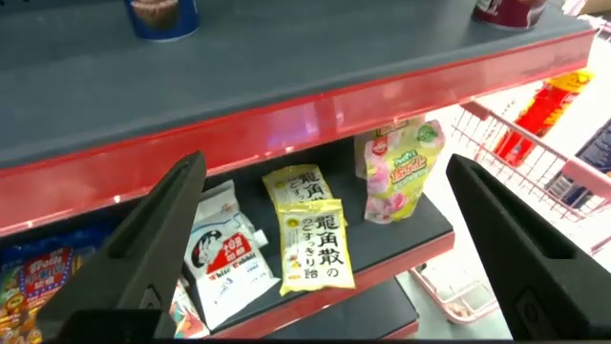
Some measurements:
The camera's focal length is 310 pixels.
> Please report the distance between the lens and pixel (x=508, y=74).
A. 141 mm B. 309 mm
B
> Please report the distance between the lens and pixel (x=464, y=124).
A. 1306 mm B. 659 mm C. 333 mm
B
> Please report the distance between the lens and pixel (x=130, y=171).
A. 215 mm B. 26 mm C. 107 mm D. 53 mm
A
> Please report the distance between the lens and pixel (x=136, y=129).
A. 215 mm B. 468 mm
A
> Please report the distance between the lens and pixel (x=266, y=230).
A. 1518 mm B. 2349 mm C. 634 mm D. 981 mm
C
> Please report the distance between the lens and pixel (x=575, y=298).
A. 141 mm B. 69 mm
B
